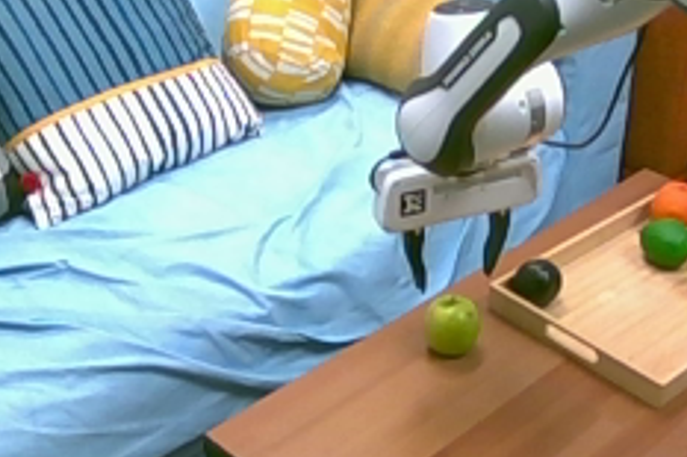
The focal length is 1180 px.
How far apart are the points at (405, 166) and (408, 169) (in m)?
0.006
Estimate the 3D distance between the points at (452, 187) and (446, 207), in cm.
2.5
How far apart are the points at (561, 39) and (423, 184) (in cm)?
33.5
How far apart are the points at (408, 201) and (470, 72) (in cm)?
26.8
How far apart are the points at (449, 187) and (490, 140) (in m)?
0.185
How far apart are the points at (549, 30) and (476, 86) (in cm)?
9.9
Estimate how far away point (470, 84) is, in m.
1.073
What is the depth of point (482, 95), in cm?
106.8
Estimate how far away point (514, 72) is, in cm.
103.5
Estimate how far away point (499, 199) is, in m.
1.359
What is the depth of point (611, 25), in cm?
99.9
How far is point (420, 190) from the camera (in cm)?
131.1
